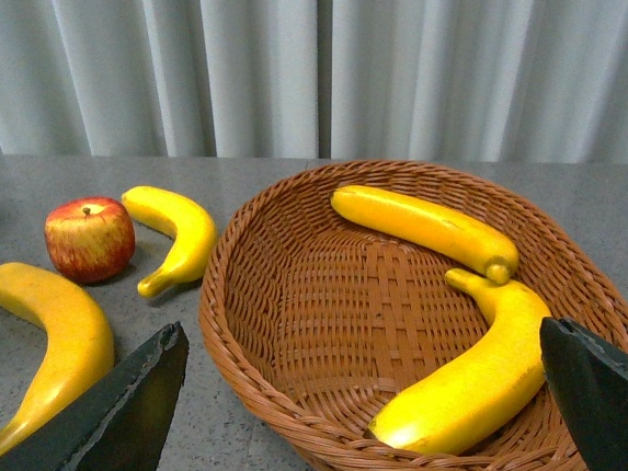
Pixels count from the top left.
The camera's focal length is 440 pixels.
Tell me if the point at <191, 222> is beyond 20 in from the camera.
No.
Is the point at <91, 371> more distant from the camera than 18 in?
No.
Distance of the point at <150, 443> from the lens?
Around 3.3 in.
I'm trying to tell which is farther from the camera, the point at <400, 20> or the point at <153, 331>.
The point at <400, 20>.
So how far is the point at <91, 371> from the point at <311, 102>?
Around 18.3 in.
